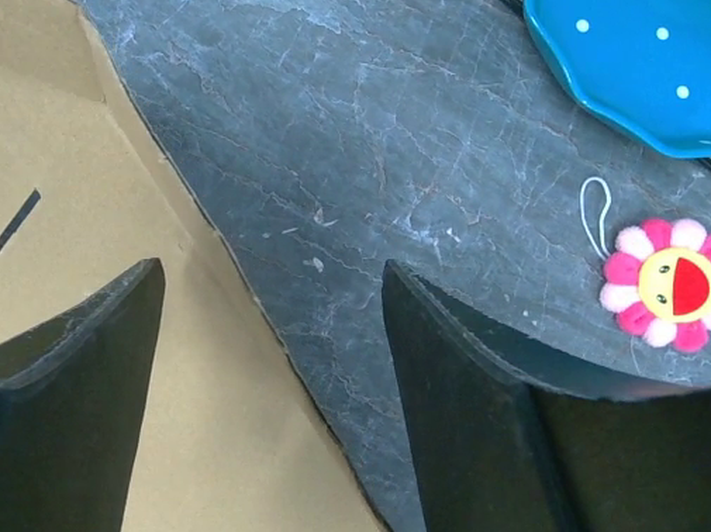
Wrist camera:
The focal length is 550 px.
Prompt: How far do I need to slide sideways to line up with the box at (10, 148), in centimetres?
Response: left by 9.3 cm

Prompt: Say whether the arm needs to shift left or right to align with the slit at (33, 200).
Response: left

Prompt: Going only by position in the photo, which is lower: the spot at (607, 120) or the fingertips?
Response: the fingertips

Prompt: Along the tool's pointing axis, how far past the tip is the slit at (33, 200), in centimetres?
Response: 4.8 cm

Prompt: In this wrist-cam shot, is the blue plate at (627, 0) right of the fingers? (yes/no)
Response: yes

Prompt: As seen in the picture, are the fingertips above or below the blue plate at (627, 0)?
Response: below

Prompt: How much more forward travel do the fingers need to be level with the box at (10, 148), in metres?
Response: 0.059 m

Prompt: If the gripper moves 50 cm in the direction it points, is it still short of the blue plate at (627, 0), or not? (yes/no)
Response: no

